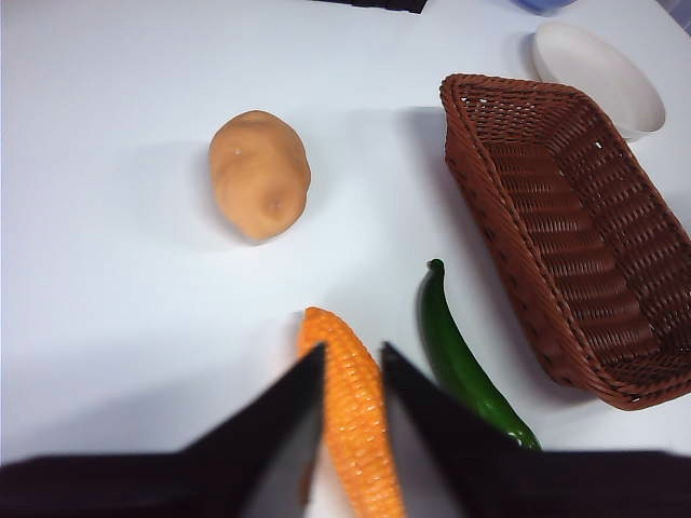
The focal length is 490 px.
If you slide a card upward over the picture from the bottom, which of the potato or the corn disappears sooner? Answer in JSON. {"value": "the corn"}
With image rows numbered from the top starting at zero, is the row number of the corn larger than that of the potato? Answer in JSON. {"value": "yes"}
